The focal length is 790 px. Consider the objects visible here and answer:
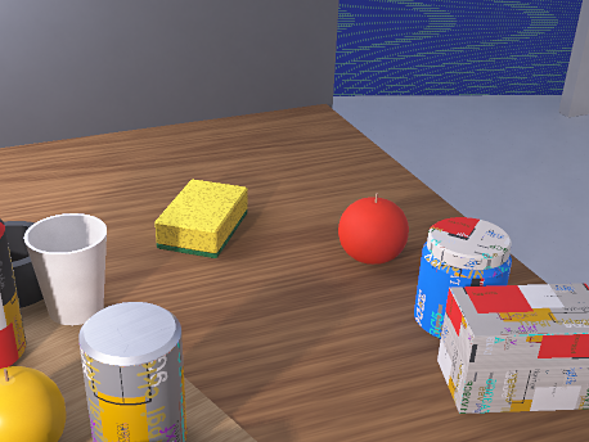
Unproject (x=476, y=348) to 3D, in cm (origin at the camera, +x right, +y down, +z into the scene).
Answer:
(14.1, 10.0, 62.5)

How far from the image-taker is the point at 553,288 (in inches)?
26.85

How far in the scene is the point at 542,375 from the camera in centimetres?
64.6

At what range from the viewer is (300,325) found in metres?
0.756

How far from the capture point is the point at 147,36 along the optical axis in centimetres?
110.7

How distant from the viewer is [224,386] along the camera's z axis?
0.676 m

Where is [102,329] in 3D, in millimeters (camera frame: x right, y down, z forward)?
(-138, 78, 557)

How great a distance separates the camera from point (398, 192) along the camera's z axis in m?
1.008

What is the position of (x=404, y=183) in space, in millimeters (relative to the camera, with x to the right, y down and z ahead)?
(140, -48, 1031)

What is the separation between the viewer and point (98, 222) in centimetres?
74.1

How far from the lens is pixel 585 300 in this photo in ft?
2.193

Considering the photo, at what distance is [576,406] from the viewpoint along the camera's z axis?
667 millimetres
